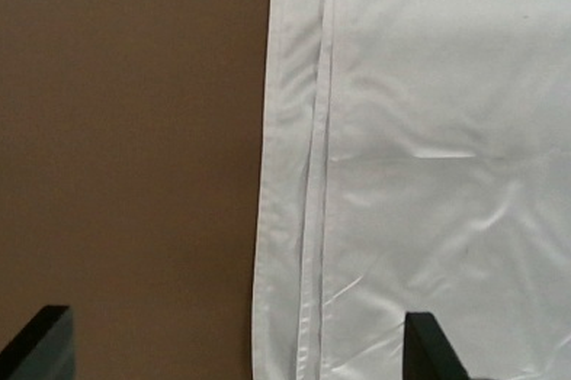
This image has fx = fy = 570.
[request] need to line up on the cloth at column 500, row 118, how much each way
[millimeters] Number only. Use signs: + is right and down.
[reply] (204, -40)
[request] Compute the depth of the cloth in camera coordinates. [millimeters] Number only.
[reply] 484
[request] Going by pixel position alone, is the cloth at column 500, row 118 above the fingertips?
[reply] yes
